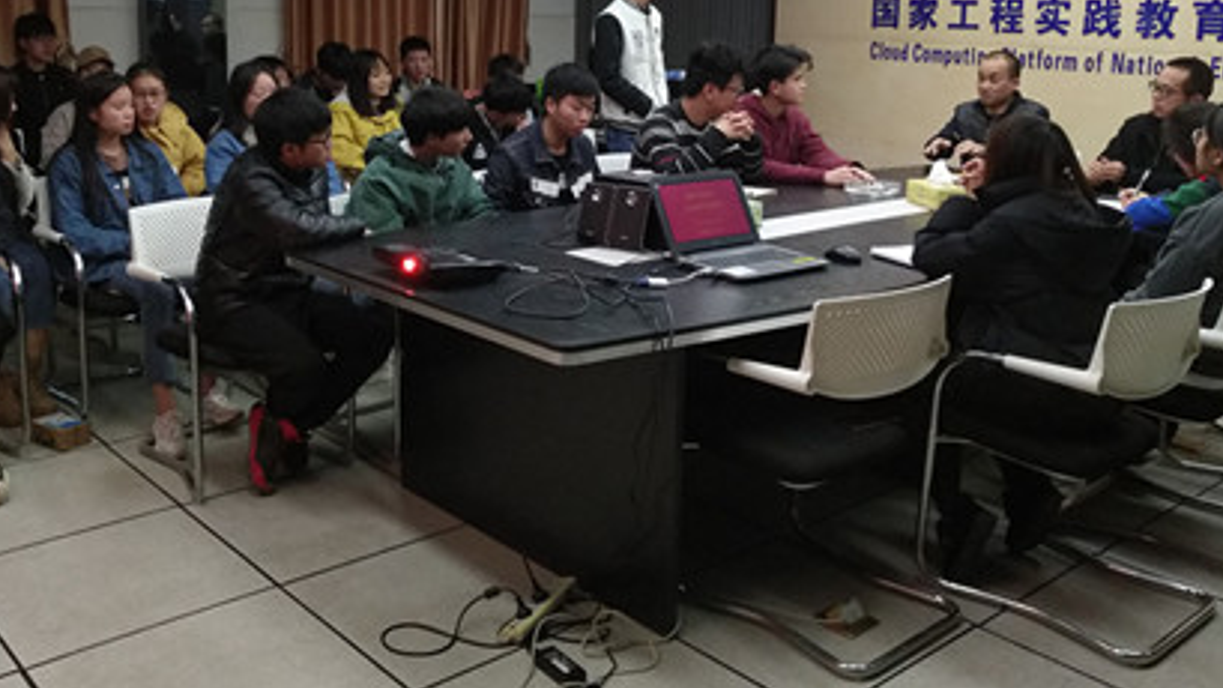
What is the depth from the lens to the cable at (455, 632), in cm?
271.9
